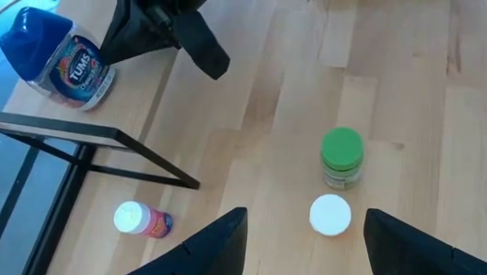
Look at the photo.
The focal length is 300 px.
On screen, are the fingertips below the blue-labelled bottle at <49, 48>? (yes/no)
Yes.
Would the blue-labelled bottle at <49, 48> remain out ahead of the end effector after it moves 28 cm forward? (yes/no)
No
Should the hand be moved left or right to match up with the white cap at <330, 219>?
Going by the photo, right.
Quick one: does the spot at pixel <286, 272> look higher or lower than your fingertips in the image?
In the image, the spot at pixel <286, 272> appears lower than the fingertips.
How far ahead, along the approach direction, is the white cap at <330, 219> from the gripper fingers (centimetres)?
About 20.2 cm.
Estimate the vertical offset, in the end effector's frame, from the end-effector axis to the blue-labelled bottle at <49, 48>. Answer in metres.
Go 0.068 m up.
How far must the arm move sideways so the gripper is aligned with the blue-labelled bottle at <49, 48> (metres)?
From here, 0.238 m left.
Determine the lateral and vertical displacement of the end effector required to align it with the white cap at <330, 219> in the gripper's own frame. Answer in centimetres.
The gripper should go 4.5 cm right and 10.9 cm down.
